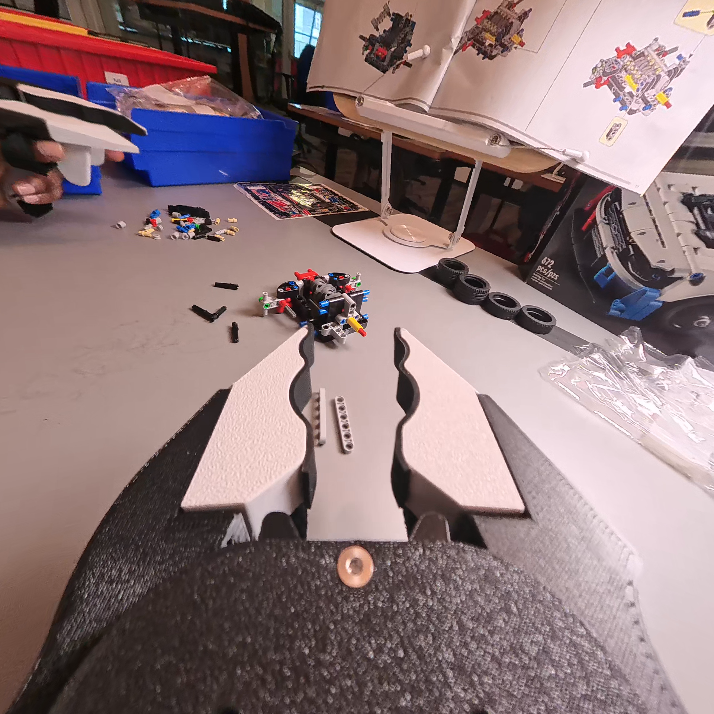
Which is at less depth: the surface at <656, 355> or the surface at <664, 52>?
the surface at <664, 52>
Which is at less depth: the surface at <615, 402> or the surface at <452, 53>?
the surface at <615, 402>
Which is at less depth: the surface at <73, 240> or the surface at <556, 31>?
the surface at <556, 31>
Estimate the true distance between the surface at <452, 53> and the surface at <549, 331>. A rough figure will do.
Best guess: 33 centimeters.
